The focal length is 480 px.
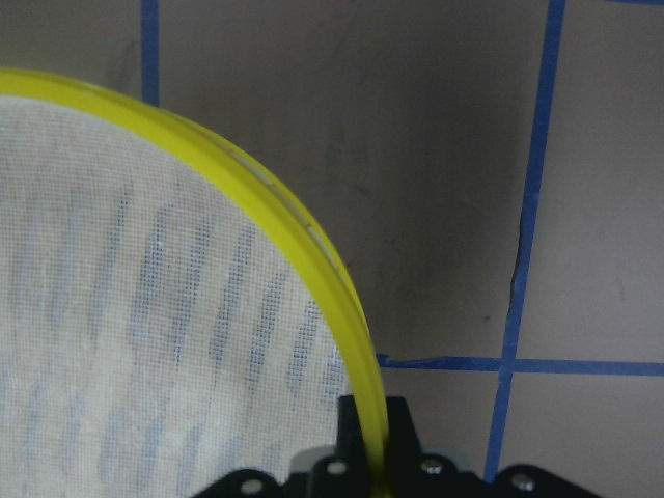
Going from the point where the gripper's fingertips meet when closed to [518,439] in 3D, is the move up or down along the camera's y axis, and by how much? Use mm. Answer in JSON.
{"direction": "down", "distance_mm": 78}

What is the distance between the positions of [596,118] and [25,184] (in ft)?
0.989

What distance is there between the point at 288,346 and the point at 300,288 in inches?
0.82

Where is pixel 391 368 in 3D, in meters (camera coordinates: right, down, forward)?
(0.036, 0.083, 0.325)

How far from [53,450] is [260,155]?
0.605ft

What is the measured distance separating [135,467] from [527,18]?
0.991 feet

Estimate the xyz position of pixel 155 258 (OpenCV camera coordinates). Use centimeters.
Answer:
(-6.1, 0.4, 16.0)

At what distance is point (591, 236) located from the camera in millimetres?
311

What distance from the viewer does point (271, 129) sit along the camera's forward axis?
0.288m

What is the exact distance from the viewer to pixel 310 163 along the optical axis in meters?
0.294

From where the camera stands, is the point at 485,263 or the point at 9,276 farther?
the point at 485,263

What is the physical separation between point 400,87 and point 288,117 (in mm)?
69

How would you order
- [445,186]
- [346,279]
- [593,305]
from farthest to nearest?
[593,305], [445,186], [346,279]

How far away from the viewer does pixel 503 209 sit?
304 millimetres

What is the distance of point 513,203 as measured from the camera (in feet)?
0.997

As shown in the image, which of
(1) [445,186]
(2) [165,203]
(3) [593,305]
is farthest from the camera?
(3) [593,305]

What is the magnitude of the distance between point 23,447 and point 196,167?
5.27 inches

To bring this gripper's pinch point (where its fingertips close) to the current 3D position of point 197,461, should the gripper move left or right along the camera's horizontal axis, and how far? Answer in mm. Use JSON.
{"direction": "left", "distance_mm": 60}

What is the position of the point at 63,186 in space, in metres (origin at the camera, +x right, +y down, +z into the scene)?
(-0.088, -0.019, 0.154)

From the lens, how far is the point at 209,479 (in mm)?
165

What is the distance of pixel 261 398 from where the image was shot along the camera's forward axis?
16.3 centimetres

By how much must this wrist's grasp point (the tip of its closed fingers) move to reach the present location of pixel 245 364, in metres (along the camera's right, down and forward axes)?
(-0.042, -0.020, 0.003)

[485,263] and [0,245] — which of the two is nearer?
[0,245]

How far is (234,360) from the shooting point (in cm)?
16.3

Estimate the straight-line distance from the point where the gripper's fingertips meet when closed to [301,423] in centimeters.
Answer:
2.3

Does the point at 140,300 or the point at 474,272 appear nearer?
the point at 140,300

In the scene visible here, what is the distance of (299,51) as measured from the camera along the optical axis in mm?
279
